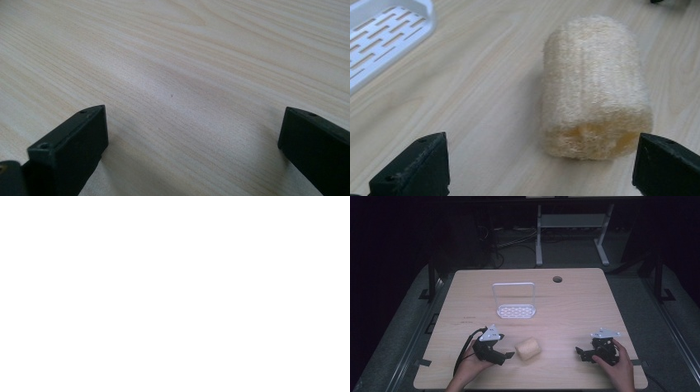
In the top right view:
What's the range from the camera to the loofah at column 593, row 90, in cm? Close to 11.7 centimetres.
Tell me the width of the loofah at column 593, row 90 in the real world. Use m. 0.054 metres
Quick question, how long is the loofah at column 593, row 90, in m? Probably 0.087 metres.
